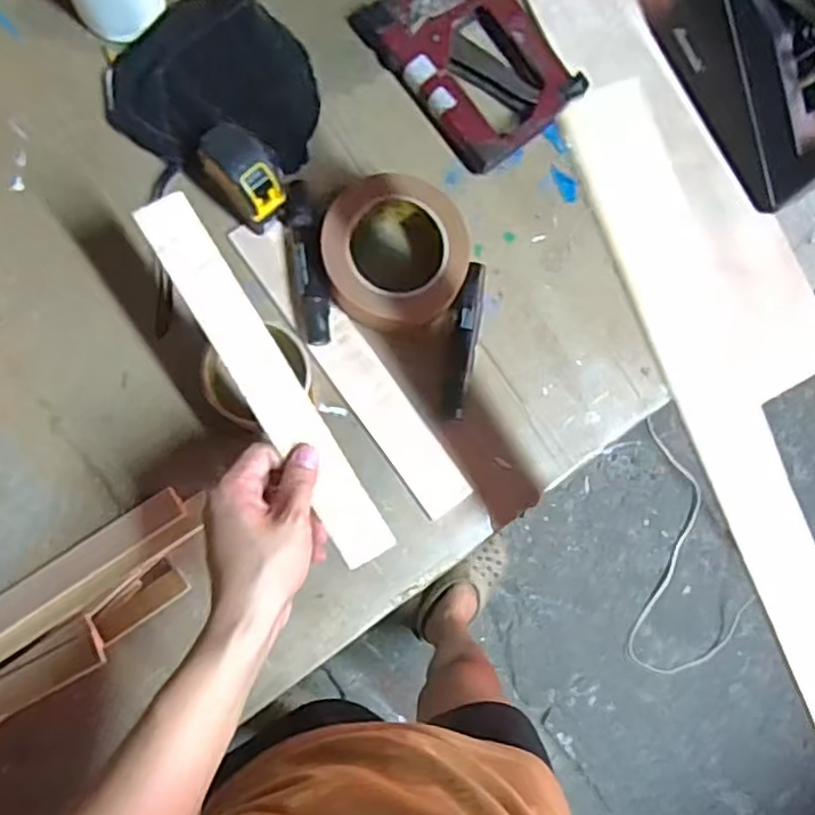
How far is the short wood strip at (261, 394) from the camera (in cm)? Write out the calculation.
Endpoints: (154, 201), (373, 557)
True size ≈ 28.2 cm
Size in pixels = √((373 - 154)² + (557 - 201)²) = 418 px
Focal length ≈ 710 px
Distance = focal length · true size / size in pixels = 710 · 28.2 / 418 = 47.9 cm
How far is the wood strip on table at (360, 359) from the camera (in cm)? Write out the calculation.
Endpoints: (240, 227), (447, 514)
True size ≈ 29.8 cm
Size in pixels = √((447 - 240)² + (514 - 227)²) = 354 px
Distance = focal length · true size / size in pixels = 710 · 29.8 / 354 = 59.8 cm
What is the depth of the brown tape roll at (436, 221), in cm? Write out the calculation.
Endpoints: (396, 174), (396, 331)
True size ≈ 12.9 cm
Size in pixels = 331 - 174 = 157 px
Distance = focal length · true size / size in pixels = 710 · 12.9 / 157 = 58.3 cm
